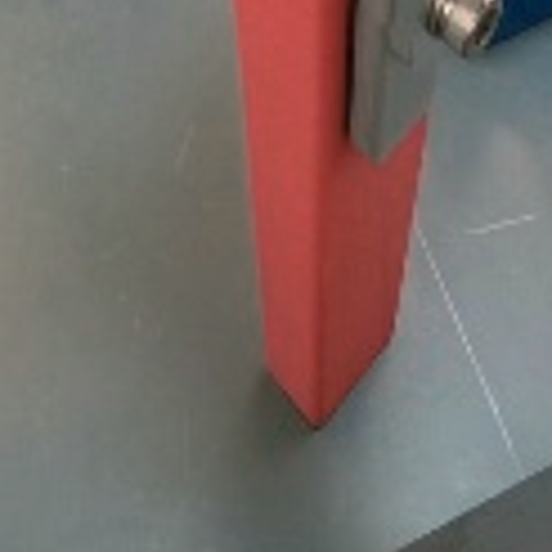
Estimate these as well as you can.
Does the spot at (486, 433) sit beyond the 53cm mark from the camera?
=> Nope
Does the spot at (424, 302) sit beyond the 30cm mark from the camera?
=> Nope
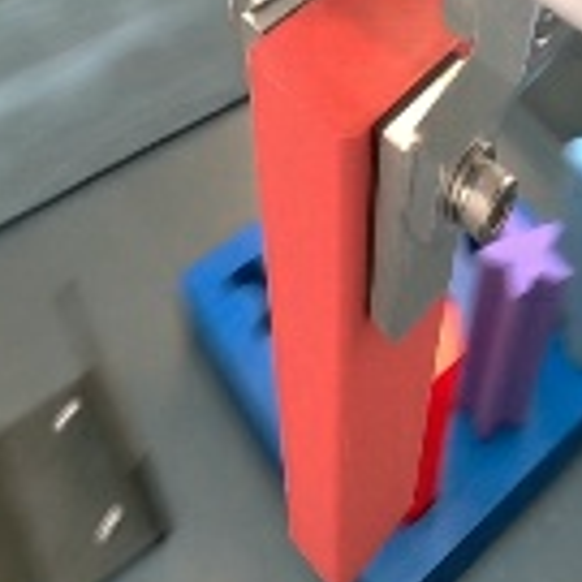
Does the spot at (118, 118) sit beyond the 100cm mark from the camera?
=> Nope
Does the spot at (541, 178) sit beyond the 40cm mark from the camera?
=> Yep
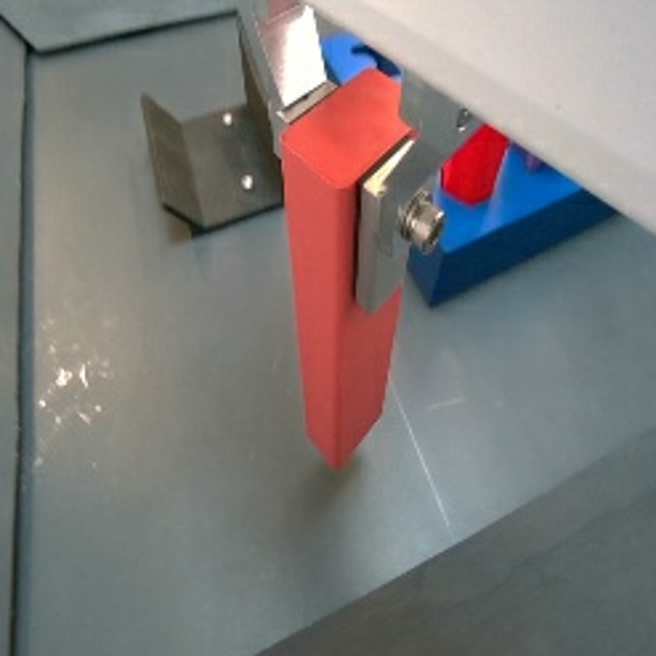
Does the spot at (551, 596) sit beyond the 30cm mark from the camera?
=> Nope
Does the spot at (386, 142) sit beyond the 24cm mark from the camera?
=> Nope
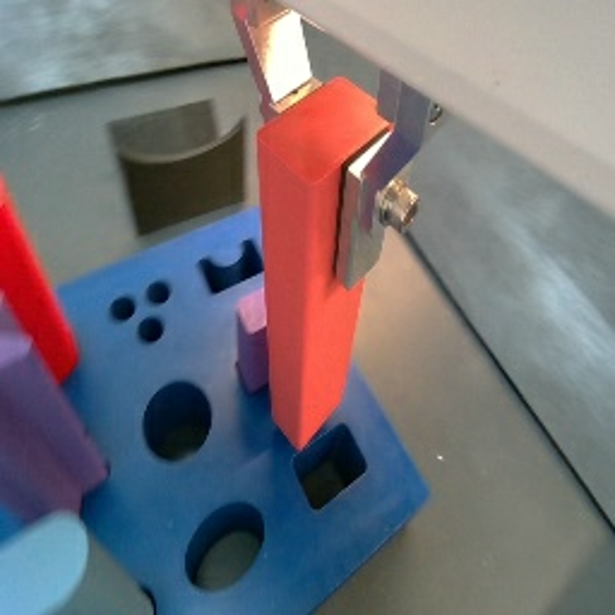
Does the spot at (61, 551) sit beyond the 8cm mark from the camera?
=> Yep
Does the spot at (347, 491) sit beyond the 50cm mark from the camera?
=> Nope
